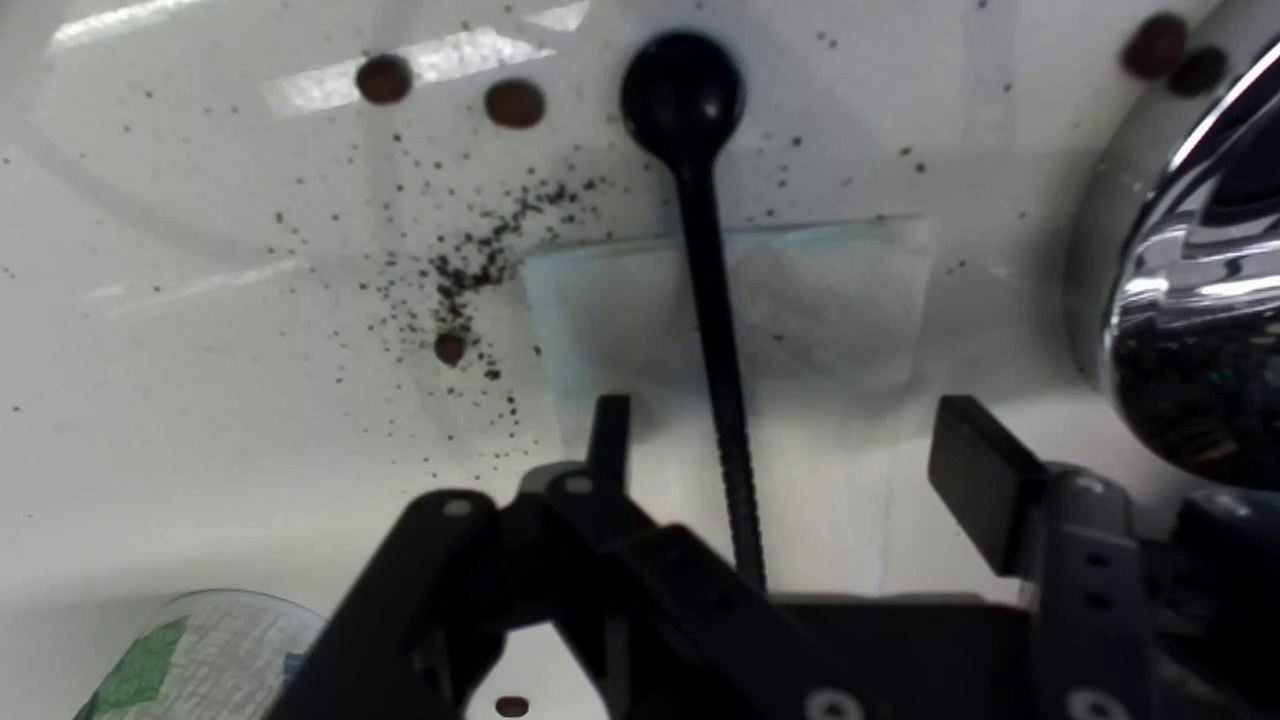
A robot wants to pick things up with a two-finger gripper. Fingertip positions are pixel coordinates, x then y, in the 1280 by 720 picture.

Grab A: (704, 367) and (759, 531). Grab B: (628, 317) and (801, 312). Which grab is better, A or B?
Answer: B

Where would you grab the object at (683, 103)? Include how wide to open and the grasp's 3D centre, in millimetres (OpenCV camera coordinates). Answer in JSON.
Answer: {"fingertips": [[642, 335], [786, 321]], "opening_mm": 31, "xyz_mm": [14, -7, 156]}

